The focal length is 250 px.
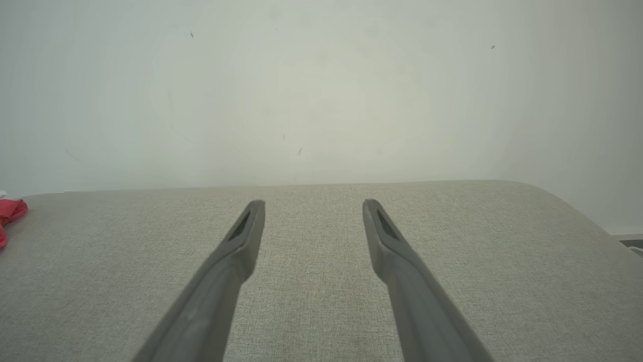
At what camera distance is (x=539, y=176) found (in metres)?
0.562

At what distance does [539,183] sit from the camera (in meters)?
0.570

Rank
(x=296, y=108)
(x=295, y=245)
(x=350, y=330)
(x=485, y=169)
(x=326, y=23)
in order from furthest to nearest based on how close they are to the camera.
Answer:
(x=485, y=169)
(x=296, y=108)
(x=326, y=23)
(x=295, y=245)
(x=350, y=330)

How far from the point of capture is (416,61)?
1.500 ft

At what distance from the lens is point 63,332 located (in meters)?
0.191

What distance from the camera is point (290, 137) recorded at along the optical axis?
1.757 ft

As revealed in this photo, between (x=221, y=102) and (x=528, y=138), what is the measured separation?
65.9 centimetres

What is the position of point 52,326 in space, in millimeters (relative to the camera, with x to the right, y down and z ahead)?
(-229, 126, 196)

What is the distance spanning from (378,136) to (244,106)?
28.6 centimetres

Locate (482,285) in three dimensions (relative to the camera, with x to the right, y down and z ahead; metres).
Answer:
(0.151, 0.098, 0.224)

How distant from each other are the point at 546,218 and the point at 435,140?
259mm

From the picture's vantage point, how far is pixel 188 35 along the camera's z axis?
0.447 meters

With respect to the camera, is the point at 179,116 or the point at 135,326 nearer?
the point at 135,326

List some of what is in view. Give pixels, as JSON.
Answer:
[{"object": "garment", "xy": [9, 213]}]

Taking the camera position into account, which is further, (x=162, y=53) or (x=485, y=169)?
(x=485, y=169)

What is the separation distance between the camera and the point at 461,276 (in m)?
0.233

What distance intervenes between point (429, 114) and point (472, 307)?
0.395 metres

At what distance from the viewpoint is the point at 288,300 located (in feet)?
0.703
